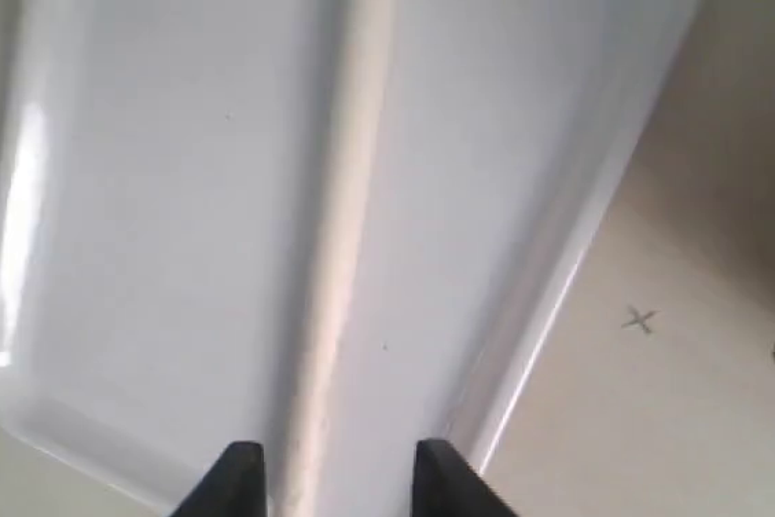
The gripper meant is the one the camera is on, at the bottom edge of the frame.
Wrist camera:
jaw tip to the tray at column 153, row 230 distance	14.9 centimeters.
